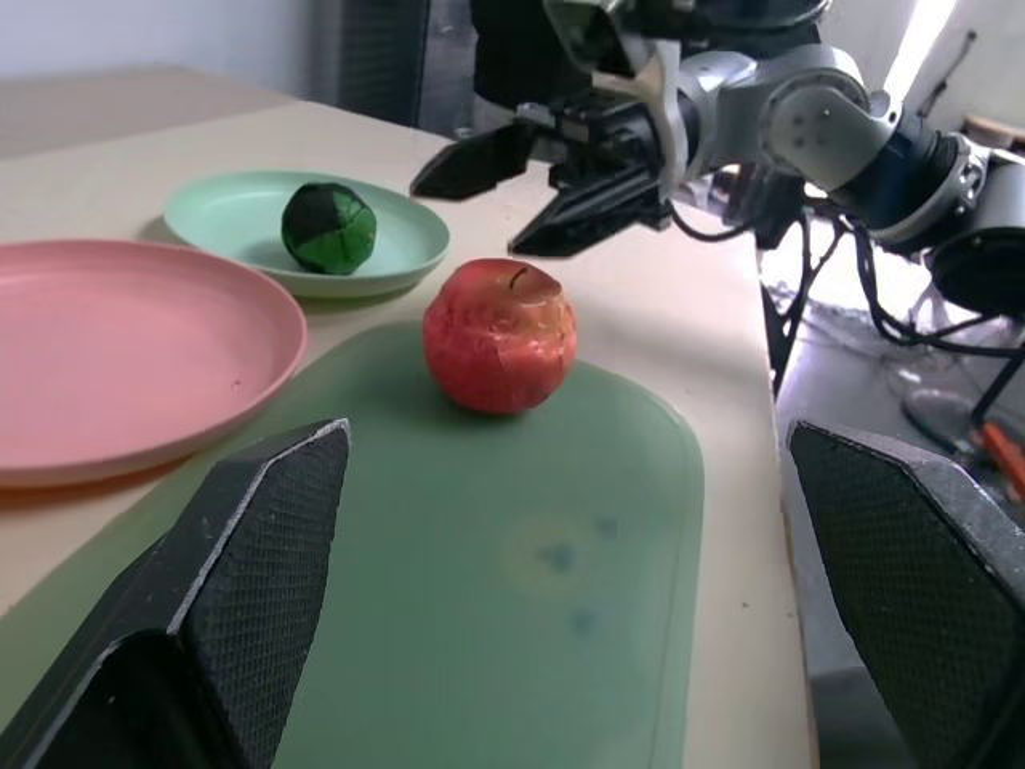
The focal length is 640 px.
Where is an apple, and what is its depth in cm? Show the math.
Position in the image: (498, 335)
Edge pixels: (499, 258), (499, 414)
Span in pixels = 414 − 258 = 156 px
Real span ≈ 7.5 cm
Distance = focal length × real span ÷ span in pixels = 640 × 7.5 ÷ 156 = 30.8 cm
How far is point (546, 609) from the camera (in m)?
0.23
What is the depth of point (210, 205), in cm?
44.6
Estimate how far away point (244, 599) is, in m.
0.07
